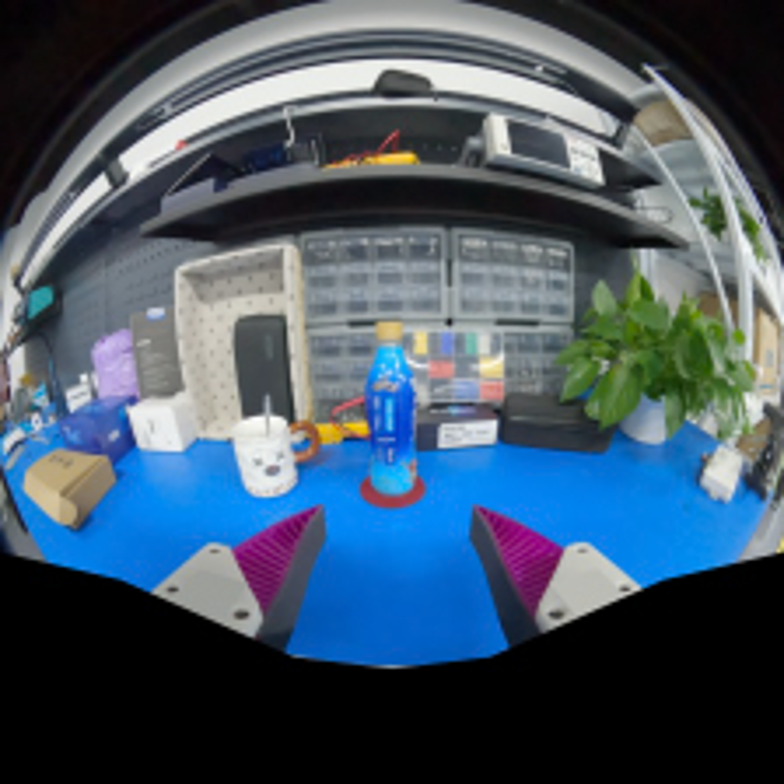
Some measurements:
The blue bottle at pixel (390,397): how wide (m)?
About 0.058 m across.
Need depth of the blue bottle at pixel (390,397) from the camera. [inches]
Close to 13.6 in.
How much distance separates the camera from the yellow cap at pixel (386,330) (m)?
Estimated at 0.344 m.
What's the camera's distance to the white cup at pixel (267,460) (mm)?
Maybe 358 mm.
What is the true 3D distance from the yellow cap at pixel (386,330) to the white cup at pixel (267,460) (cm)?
Roughly 21.8 cm.
